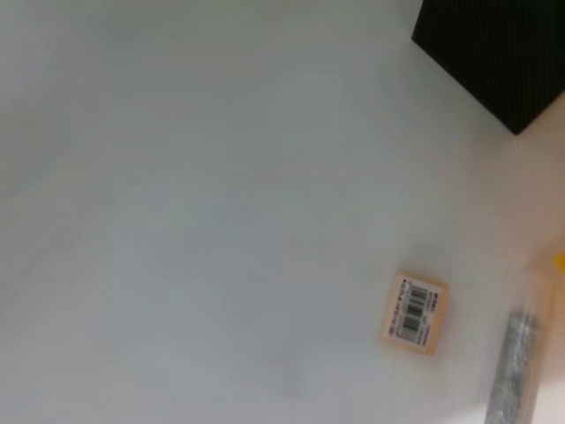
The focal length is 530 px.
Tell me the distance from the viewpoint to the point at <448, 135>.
Depth: 25.7cm.
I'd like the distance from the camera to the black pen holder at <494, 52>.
The black pen holder at <494, 52> sits about 22.3cm away.
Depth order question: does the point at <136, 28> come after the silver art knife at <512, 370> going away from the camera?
Yes.
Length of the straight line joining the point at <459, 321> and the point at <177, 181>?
Somewhere around 14.5cm.
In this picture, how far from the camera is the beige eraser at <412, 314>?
Its depth is about 23.0cm.
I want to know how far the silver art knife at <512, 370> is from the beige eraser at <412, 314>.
About 4.7cm, straight-line.
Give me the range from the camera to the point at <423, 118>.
Somewhere near 26.0cm.
